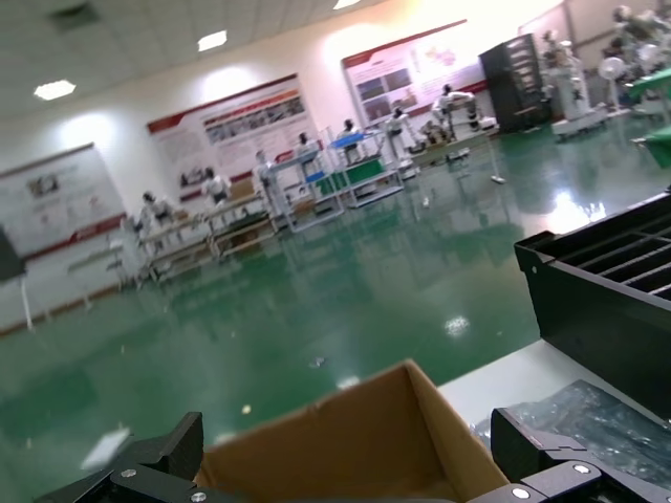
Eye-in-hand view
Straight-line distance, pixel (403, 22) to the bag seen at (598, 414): 850.8 cm.
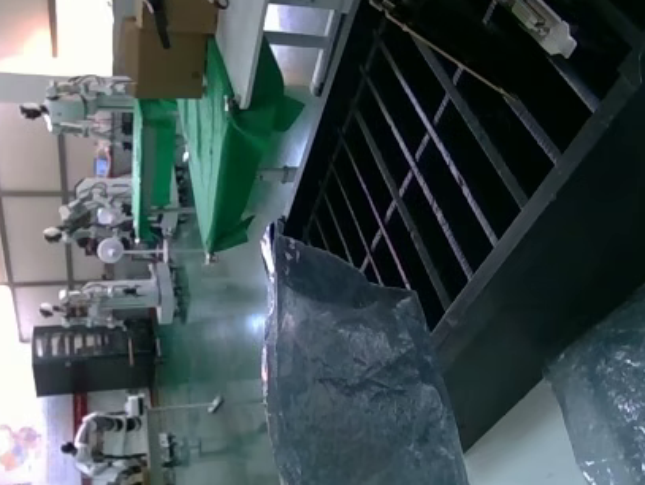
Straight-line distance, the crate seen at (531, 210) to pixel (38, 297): 882.9 cm.
